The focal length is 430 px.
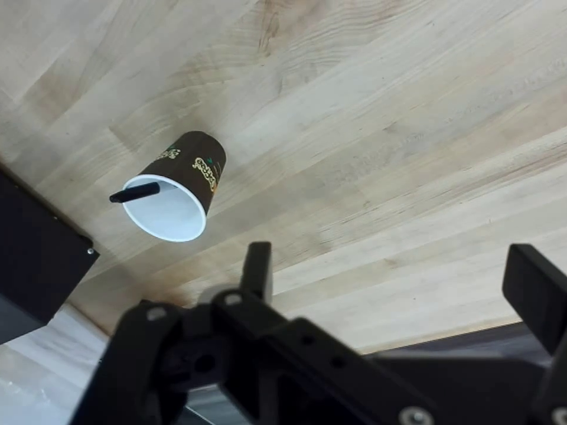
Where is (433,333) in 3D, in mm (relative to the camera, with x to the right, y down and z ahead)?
(233, 188, 660)

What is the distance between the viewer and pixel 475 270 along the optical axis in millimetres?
551

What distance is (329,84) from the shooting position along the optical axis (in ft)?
1.421

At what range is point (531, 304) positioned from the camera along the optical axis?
137 mm

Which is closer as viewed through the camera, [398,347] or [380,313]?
[380,313]

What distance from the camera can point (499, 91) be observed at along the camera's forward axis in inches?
15.57

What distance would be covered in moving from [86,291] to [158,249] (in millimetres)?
230

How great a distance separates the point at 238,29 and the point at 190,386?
1.236 feet

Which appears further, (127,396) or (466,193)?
(466,193)

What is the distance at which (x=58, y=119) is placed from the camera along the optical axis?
550 mm

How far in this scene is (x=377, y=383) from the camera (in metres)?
0.075

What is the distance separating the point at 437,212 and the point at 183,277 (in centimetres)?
41.4

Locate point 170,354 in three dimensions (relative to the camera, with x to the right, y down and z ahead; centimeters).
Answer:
(-2.6, 3.3, 10.3)

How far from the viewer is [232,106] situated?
47.7cm

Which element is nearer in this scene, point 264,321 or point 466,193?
point 264,321

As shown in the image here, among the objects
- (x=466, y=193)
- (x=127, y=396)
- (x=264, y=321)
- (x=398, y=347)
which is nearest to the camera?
(x=127, y=396)

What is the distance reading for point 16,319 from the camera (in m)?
0.610

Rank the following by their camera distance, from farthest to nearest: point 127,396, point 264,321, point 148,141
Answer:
point 148,141, point 264,321, point 127,396

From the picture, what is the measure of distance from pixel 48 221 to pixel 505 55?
0.622 m

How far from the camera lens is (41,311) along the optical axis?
1.991 ft

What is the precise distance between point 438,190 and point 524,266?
0.359 metres

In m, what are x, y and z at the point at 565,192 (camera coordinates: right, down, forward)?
(0.301, -0.022, 0.446)

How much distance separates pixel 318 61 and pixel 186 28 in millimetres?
134
